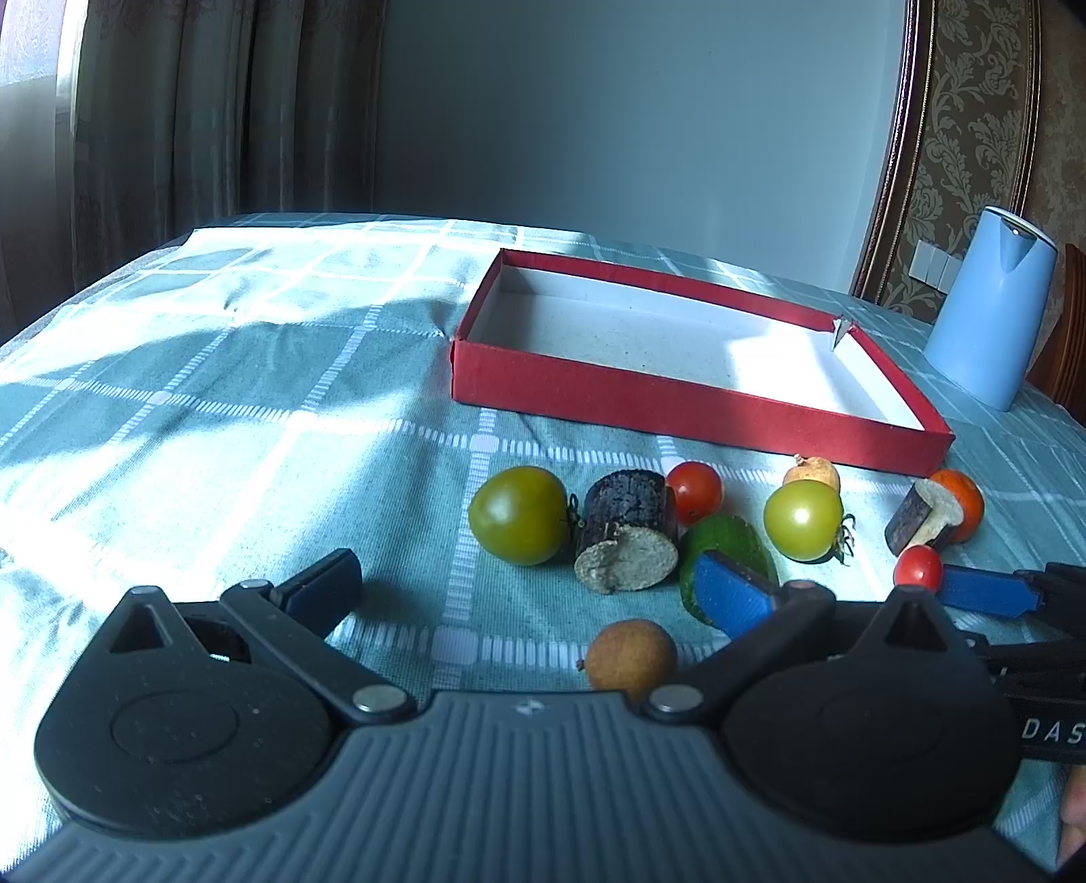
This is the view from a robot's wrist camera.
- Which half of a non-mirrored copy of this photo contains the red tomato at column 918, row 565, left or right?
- Right.
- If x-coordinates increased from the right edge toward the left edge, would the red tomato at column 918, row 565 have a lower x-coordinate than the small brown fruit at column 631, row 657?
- Yes.
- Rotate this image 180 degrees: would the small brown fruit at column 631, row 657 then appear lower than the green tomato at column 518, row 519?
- No.
